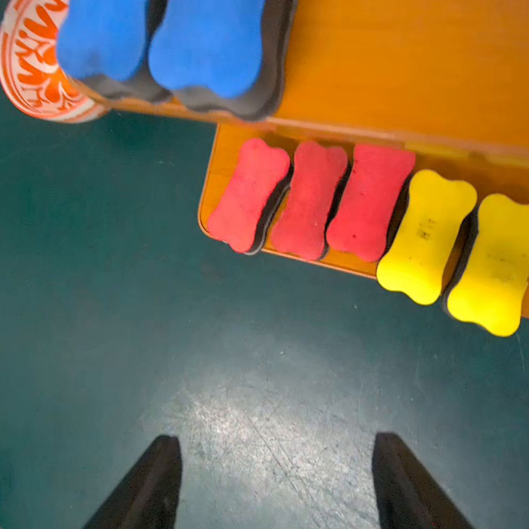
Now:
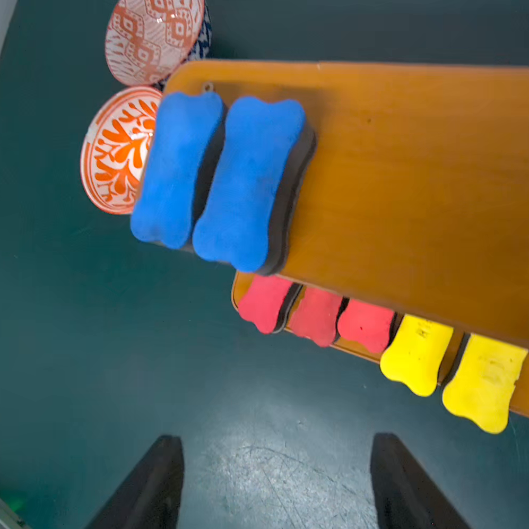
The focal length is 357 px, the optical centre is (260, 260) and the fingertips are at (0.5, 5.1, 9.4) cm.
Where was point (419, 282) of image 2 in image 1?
[467, 103]
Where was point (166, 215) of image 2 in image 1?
[108, 35]
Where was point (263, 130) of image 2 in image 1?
out of view
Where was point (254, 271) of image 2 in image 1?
[239, 106]
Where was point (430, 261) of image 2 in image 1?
[481, 75]
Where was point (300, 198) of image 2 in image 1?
[299, 11]
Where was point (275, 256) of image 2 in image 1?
[269, 81]
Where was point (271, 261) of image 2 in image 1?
[265, 86]
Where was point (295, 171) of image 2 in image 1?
out of view
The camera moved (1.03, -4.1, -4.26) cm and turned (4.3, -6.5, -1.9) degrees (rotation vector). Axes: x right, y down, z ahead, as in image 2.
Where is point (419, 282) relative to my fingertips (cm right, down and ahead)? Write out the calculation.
Same point in image 1: (467, 103)
Lens distortion: small
Without the rotation = (467, 103) rotated by (-4.3, 6.5, 1.9) degrees = (523, 131)
Shift in y = 131 − 282 = -151 px
Pixels from centre = 131 − 260 = -129 px
Depth = (focal length × move down − pixels from centre × move ahead) ÷ shift = (357 × (-4.1) − (-129) × (-4.26)) ÷ (-151) = (-1463.7 − 549.54) ÷ (-151) = -2013.24 ÷ (-151) = 13.3 cm
Right of the camera = (x − centre x) × depth ÷ focal length = (419 − 260) × 13.3 ÷ 357 = 5.9 cm
Down from the camera = (y − centre y) × depth ÷ focal length = (282 − 260) × 13.3 ÷ 357 = 0.8 cm
From the fingertips = (right, down, depth) − fingertips = (5.9, 0.8, 13.3) − (0.5, 5.1, 9.4) = (5.4, -4.3, 3.9) cm
Between the fingers? no
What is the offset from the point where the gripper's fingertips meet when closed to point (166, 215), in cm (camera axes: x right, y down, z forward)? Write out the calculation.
Same point in image 1: (108, 35)
Lens distortion: small
Without the rotation = (108, 35) rotated by (-4.3, 6.5, 1.9) degrees = (165, 75)
Shift in y = 75 − 215 = -140 px
Pixels from centre = 75 − 260 = -185 px
Depth = (focal length × move down − pixels from centre × move ahead) ÷ shift = (357 × (-4.1) − (-185) × (-4.26)) ÷ (-140) = (-1463.7 − 788.1) ÷ (-140) = -2251.8 ÷ (-140) = 16.1 cm
Right of the camera = (x − centre x) × depth ÷ focal length = (166 − 260) × 16.1 ÷ 357 = -4.2 cm
Down from the camera = (y − centre y) × depth ÷ focal length = (215 − 260) × 16.1 ÷ 357 = -2.0 cm
From the fingertips = (right, down, depth) − fingertips = (-4.2, -2.0, 16.1) − (0.5, 5.1, 9.4) = (-4.7, -7.1, 6.7) cm
Between the fingers? no
